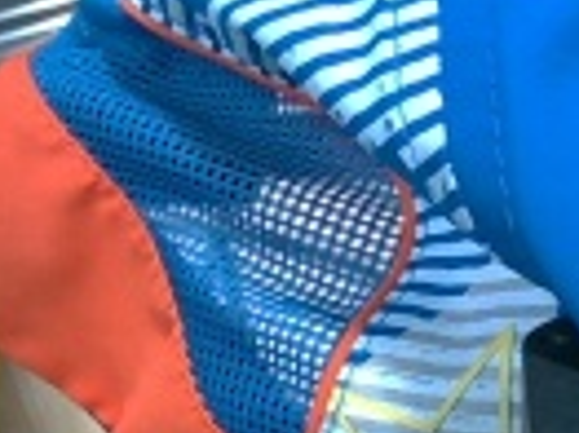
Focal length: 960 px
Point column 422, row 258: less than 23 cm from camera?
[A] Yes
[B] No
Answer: [A] Yes
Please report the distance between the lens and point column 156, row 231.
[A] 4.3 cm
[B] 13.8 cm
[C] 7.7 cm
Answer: [B] 13.8 cm
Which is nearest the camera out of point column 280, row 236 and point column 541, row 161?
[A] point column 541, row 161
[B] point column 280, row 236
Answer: [A] point column 541, row 161
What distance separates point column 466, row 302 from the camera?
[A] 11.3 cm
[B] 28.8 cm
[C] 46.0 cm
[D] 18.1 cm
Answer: [A] 11.3 cm
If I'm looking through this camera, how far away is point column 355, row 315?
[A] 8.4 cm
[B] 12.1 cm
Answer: [B] 12.1 cm
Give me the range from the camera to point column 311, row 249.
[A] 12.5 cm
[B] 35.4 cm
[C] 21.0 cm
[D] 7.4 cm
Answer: [A] 12.5 cm
